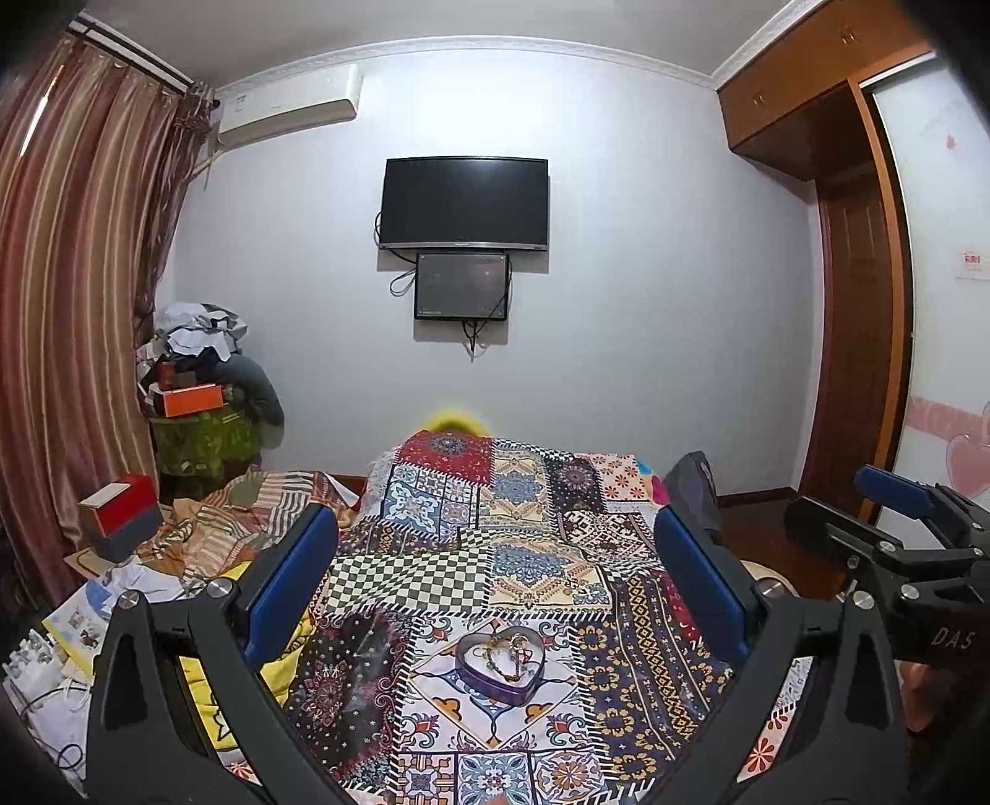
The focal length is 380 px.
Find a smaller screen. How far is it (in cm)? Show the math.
Position in the image: (460, 285)
Endpoints: (416, 285), (507, 287)
Apparent size = √((507 − 416)² + (287 − 285)²) = 91 px
True size ≈ 38.4 cm
Depth = focal length × true size ÷ apparent size = 380 × 38.4 ÷ 91 = 160.4 cm
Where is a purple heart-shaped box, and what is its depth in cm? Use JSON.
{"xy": [500, 664], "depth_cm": 33.8}
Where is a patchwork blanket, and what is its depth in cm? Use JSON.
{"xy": [526, 558], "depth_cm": 55.6}
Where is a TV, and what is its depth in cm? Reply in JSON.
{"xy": [463, 202], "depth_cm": 147.9}
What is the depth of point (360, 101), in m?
1.397
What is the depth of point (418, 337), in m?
1.647
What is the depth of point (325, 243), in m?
1.544
